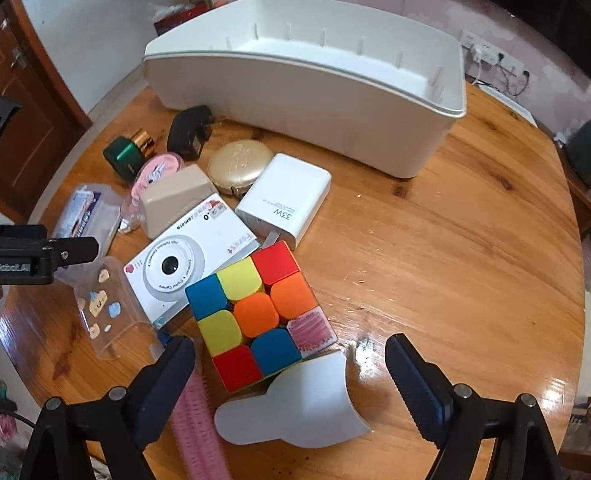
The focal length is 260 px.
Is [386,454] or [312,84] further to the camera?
[312,84]

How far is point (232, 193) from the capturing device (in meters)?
0.190

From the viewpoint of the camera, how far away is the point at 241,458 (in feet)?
0.384

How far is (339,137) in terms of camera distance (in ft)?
0.626

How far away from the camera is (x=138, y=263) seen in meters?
0.153

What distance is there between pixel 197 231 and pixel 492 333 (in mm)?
229

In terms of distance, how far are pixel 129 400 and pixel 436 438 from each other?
3.75 inches

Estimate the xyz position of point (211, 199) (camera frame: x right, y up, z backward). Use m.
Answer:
(-0.058, 0.029, -0.172)

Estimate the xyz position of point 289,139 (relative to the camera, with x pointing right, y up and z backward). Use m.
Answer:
(-0.005, 0.090, -0.222)

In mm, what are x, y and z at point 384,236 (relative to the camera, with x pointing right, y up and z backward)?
(64, 3, -181)

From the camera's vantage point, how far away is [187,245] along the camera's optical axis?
0.154 metres

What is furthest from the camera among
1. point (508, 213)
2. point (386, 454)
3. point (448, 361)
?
point (508, 213)

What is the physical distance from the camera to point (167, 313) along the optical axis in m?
0.139

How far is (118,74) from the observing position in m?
1.364

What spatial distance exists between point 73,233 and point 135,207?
5.9cm

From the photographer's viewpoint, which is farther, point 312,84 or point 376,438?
point 312,84

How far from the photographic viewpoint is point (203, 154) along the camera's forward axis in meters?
0.218

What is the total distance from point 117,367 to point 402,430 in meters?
0.202

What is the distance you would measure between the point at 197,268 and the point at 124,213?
0.093m

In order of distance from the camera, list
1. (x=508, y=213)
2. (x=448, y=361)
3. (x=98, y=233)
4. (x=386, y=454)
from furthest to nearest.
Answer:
(x=508, y=213) > (x=98, y=233) > (x=448, y=361) > (x=386, y=454)

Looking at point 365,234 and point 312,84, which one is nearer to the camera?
point 312,84

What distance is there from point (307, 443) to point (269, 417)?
26 millimetres

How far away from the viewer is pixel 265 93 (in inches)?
7.11
